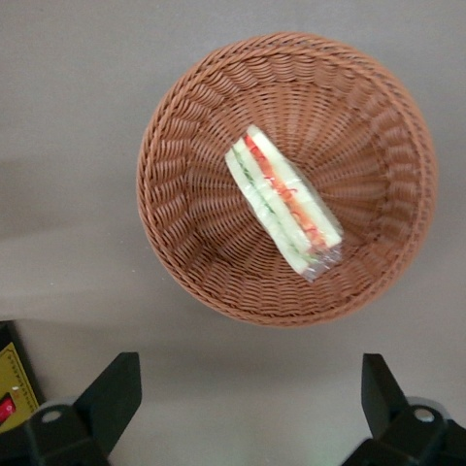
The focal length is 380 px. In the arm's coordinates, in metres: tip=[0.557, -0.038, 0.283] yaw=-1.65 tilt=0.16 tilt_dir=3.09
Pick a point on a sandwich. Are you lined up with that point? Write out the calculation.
Sandwich: pixel (283, 201)
Going straight down, the gripper lands at: (265, 234)
Error right in the image ≈ 0.017 m
Error up in the image ≈ 0.027 m
Image right, in the arm's axes = (cos(yaw), sin(yaw)) = (cos(-1.65), sin(-1.65)) = (-0.079, -0.997)
Image up, in the arm's axes = (-sin(yaw), cos(yaw)) = (0.997, -0.079)
Move = error right × image right + error up × image up = 0.017 × (-0.079, -0.997) + 0.027 × (0.997, -0.079) = (0.026, -0.019) m
Goal = tip + move = (0.557, -0.038) + (0.026, -0.019) = (0.583, -0.057) m
Length of the move = √(0.026² + (-0.019)²) = 0.032 m
Lined up (within 0.02 m)? 0.032 ≥ 0.02, so no
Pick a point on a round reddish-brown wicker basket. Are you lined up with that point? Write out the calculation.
Round reddish-brown wicker basket: pixel (179, 146)
Going straight down, the gripper lands at: (265, 234)
Error right in the image ≈ -0.087 m
Error up in the image ≈ 0.070 m
Image right, in the arm's axes = (cos(yaw), sin(yaw)) = (cos(-1.65), sin(-1.65)) = (-0.079, -0.997)
Image up, in the arm's axes = (-sin(yaw), cos(yaw)) = (0.997, -0.079)
Move = error right × image right + error up × image up = -0.087 × (-0.079, -0.997) + 0.070 × (0.997, -0.079) = (0.077, 0.081) m
Goal = tip + move = (0.557, -0.038) + (0.077, 0.081) = (0.634, 0.043) m
Length of the move = √(0.077² + 0.081²) = 0.112 m
Lined up (within 0.02 m)? 0.112 ≥ 0.02, so no
